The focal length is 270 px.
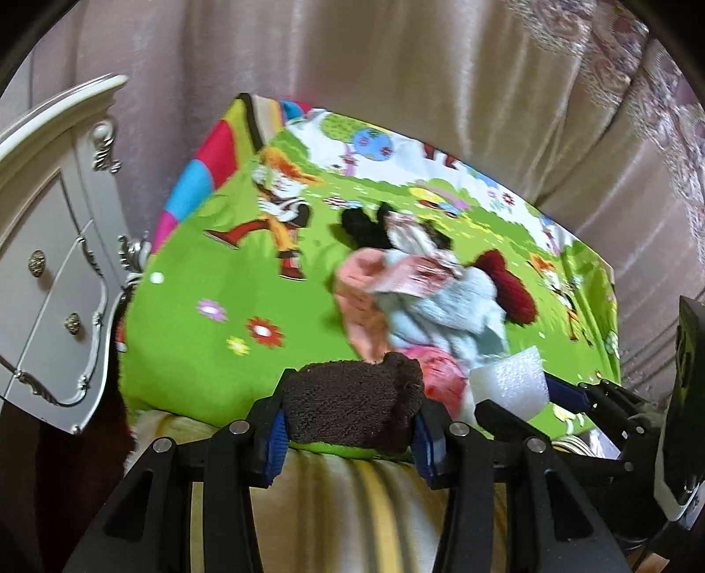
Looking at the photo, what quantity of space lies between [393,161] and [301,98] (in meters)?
0.26

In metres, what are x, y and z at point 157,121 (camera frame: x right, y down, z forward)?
(-0.379, -0.364, 0.346)

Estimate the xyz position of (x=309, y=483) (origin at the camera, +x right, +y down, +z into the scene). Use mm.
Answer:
(-23, 106, 137)

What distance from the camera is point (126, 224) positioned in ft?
1.07

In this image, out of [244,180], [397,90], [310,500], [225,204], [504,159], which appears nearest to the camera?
[310,500]

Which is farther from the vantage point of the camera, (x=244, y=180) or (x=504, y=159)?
(x=504, y=159)

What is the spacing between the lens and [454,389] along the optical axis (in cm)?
21.4

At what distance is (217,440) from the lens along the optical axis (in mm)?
68

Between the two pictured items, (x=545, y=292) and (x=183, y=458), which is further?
(x=545, y=292)

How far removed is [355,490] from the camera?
13.6cm

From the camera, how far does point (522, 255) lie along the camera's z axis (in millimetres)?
508

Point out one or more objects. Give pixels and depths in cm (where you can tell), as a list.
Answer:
- dark brown fuzzy cloth [353,406]: 9.2 cm
- green cartoon mat [198,335]: 18.6 cm
- white ornate dresser [49,273]

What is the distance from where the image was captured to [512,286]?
0.32 m

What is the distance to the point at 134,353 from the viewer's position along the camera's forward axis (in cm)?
16.3

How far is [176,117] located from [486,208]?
0.74 m

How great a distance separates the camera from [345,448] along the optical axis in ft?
0.64

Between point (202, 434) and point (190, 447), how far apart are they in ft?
0.39

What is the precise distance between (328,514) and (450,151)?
0.71 metres
